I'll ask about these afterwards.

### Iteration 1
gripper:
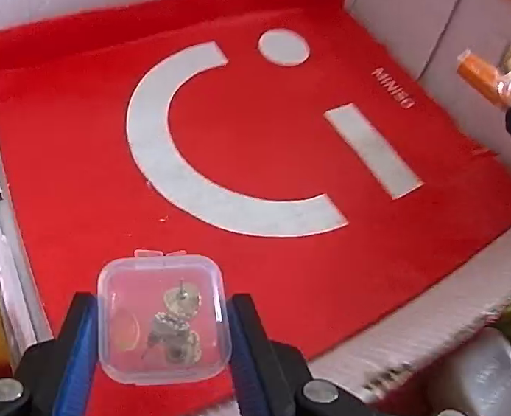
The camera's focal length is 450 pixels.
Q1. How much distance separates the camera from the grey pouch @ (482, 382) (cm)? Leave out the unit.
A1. 16.1

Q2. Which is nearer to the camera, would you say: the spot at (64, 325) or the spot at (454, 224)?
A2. spot at (64, 325)

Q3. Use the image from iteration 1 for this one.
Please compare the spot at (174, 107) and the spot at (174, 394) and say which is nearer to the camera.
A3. spot at (174, 394)

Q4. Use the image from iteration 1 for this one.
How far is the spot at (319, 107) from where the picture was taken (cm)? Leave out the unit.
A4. 24.8


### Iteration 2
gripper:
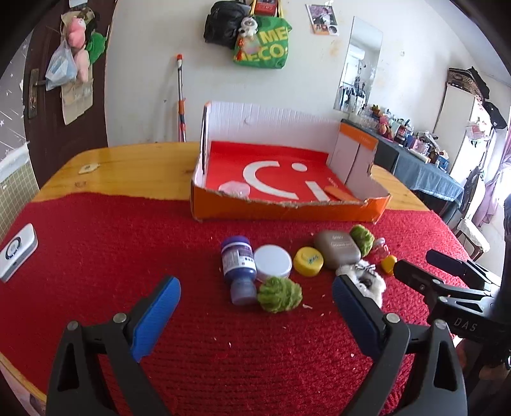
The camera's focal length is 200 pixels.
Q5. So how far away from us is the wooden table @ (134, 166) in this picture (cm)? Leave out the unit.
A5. 30.9

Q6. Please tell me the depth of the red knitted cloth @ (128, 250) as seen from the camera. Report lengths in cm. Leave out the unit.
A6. 16.9

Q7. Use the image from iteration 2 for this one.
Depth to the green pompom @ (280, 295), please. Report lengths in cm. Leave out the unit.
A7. 13.7


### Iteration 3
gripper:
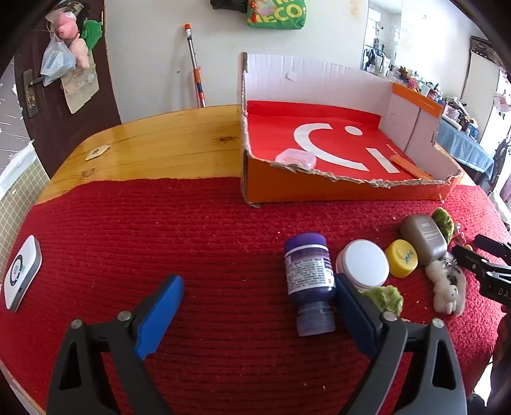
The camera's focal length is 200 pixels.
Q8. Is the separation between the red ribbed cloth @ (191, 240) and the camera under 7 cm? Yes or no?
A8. No

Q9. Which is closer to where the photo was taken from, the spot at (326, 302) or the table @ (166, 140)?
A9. spot at (326, 302)

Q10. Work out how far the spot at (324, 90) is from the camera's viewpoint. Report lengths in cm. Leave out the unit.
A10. 25.5


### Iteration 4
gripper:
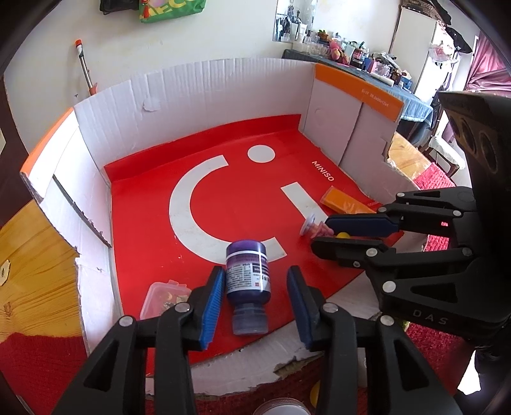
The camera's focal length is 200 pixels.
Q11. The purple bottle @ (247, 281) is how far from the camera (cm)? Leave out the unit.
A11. 10.5


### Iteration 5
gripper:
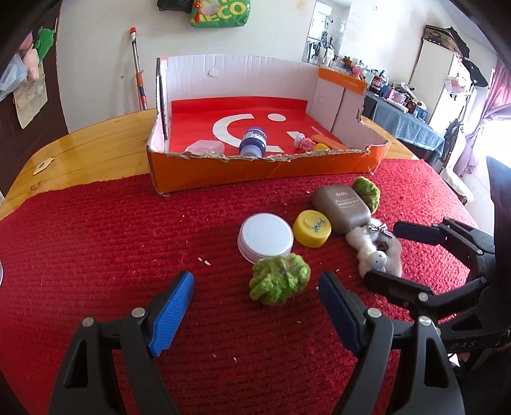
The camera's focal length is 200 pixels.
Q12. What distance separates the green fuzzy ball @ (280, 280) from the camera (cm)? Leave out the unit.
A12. 10.3

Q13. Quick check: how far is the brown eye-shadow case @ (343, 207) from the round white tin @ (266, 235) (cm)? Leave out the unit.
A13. 7.2

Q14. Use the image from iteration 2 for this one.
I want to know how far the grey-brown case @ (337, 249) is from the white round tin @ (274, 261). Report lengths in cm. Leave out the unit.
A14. 7.0

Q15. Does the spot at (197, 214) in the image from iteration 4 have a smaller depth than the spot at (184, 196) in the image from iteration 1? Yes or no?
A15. Yes


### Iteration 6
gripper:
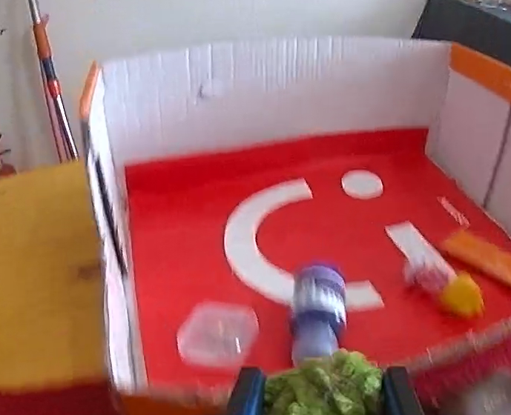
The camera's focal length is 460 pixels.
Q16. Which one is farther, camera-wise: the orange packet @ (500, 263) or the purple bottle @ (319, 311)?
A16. orange packet

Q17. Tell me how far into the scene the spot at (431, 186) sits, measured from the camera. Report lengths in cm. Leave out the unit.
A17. 34.5

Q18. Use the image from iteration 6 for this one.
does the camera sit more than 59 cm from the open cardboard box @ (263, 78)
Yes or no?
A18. No

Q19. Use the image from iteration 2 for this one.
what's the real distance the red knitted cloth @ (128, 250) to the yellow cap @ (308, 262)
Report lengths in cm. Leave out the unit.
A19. 18.2

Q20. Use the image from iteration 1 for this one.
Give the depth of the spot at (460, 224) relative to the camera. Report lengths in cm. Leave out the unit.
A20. 21.7

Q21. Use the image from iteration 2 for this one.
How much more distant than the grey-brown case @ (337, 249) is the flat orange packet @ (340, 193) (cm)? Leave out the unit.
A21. 10.7

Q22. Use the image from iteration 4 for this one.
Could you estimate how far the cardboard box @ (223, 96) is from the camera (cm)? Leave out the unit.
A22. 17.7

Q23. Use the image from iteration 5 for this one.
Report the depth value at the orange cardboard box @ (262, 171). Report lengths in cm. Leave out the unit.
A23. 17.0

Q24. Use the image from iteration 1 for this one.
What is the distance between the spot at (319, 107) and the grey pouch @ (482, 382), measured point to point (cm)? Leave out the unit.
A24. 16.4

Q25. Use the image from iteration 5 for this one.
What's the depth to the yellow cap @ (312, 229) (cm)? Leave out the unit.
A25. 14.2

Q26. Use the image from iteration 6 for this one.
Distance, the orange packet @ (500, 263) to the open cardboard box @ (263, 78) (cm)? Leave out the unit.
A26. 20.8

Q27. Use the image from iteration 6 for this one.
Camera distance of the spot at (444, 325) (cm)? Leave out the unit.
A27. 22.5

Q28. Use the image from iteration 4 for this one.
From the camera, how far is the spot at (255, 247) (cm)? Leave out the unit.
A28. 12.0

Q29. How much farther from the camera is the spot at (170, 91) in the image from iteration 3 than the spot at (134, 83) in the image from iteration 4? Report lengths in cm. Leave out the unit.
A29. 89.2

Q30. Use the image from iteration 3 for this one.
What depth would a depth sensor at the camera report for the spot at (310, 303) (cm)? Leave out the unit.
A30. 9.4

